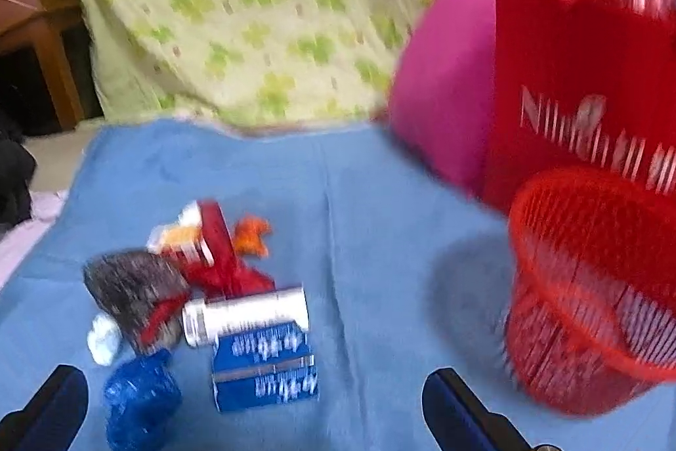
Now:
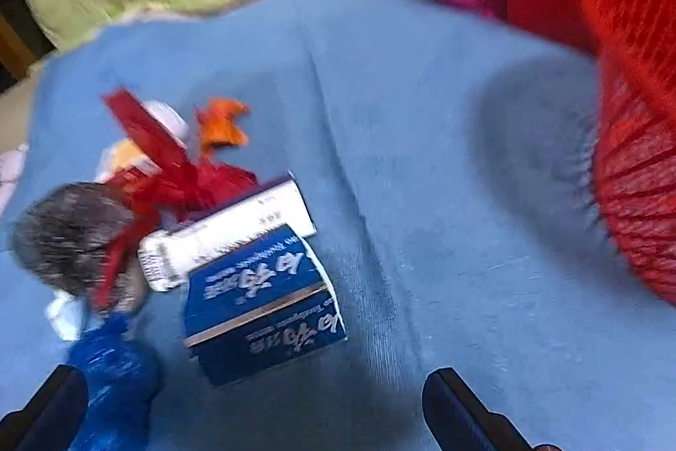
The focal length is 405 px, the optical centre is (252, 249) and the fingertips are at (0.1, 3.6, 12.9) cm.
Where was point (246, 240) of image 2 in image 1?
[262, 322]
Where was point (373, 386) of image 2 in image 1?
[331, 431]
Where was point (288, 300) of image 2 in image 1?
[288, 365]
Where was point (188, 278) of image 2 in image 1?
[217, 338]
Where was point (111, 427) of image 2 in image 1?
[142, 425]
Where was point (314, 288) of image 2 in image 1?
[305, 362]
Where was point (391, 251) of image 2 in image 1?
[357, 349]
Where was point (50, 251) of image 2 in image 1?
[112, 292]
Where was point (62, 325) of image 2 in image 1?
[100, 349]
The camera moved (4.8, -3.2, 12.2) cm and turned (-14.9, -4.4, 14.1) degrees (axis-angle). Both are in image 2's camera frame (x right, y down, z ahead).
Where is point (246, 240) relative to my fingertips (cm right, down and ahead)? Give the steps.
Match in image 1: (262, 322)
Lens distortion: small
Without the rotation = (262, 322) rotated by (14.9, 4.4, -14.1) degrees = (297, 209)
Parallax in x = 297 - 246 = 51 px
Pixels from centre = 297 - 252 = 45 px
Depth = (focal length * move right - pixels from centre * move ahead) / parallax = (405 * 4.8 - 45 * 12.2) / 51 = (1944 - 549) / 51 = 1395 / 51 = 27.4 cm
Right of the camera = (x - centre x) * depth / focal length = (246 - 252) * 27.4 / 405 = -0.4 cm
Down from the camera = (y - centre y) * depth / focal length = (240 - 249) * 27.4 / 405 = -0.6 cm
From the fingertips = (right, down, depth) - fingertips = (-0.4, -0.6, 27.4) - (0.1, 3.6, 12.9) = (-0.5, -4.2, 14.5) cm
Is that point where the fingertips would close? no
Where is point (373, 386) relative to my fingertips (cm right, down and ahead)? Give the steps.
Match in image 1: (331, 431)
Lens distortion: too large to triangulate
Depth ~ 20.2 cm
Right of the camera ~ 6.5 cm
Down from the camera ~ 7.4 cm
From the fingertips = (right, down, depth) - fingertips = (6.5, 7.4, 20.2) - (0.1, 3.6, 12.9) = (6.4, 3.8, 7.3) cm
Is that point where the fingertips would close? no
